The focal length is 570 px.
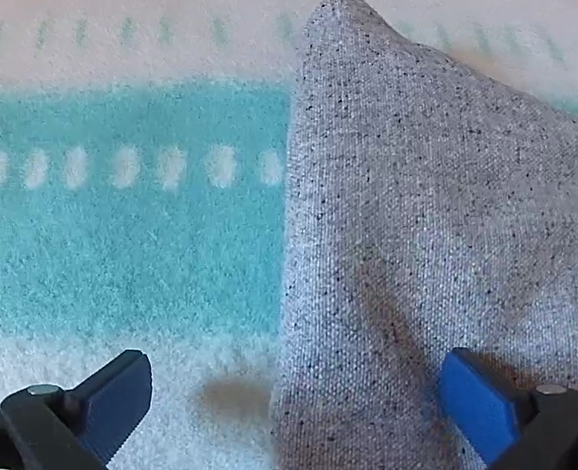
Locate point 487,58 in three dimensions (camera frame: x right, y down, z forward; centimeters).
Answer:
(9.2, -8.2, 24.3)

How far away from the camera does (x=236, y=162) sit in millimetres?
200

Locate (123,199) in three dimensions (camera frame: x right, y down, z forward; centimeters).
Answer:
(-5.6, -1.2, 18.9)

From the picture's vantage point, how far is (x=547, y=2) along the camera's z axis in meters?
0.273

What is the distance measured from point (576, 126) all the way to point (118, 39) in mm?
187

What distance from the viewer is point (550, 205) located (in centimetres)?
16.8

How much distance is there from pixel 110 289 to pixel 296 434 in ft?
0.244

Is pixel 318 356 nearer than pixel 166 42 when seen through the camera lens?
Yes

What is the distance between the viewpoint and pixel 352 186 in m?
0.169

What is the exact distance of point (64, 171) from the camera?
19.1 cm

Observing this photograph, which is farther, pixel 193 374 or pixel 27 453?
pixel 193 374

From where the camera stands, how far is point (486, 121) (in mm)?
182

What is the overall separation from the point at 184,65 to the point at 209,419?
13.8cm

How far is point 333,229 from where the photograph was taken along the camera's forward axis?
0.533 ft

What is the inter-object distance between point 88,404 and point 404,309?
87 millimetres

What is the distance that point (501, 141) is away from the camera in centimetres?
17.9

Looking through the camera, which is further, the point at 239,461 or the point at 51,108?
the point at 51,108

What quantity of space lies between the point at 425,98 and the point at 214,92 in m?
0.082

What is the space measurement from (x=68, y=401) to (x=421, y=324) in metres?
0.094

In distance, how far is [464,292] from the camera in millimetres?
155

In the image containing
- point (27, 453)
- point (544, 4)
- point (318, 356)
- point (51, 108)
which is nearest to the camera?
point (27, 453)

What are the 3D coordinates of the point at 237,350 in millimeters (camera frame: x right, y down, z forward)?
(-15, 35, 169)

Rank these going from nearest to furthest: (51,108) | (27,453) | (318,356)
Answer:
1. (27,453)
2. (318,356)
3. (51,108)
